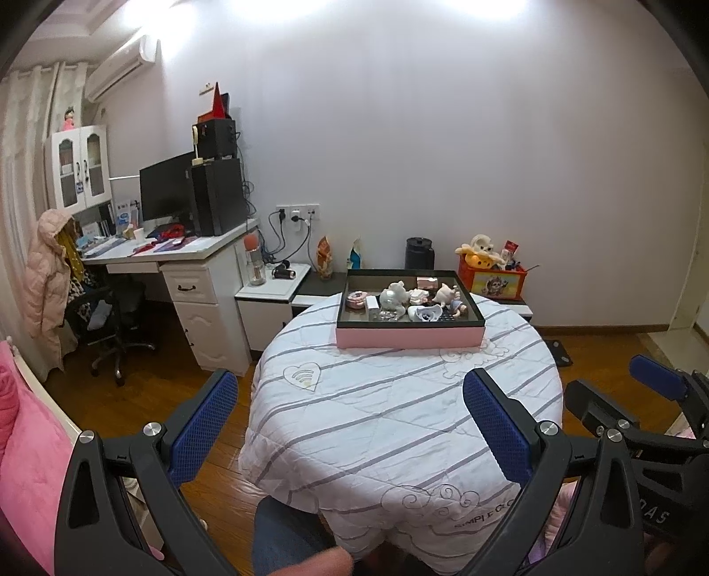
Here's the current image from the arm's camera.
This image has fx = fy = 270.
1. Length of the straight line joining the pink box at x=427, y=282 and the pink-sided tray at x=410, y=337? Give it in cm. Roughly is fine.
About 20 cm, straight-line.
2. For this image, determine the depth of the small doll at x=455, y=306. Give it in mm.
565 mm, roughly.
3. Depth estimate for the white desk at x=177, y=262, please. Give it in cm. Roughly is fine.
I'd estimate 106 cm.
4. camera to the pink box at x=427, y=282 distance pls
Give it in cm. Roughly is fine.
Approximately 64 cm.
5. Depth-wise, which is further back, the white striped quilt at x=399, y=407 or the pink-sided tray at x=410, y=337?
Probably the pink-sided tray.
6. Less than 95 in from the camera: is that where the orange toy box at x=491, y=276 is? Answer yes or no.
yes
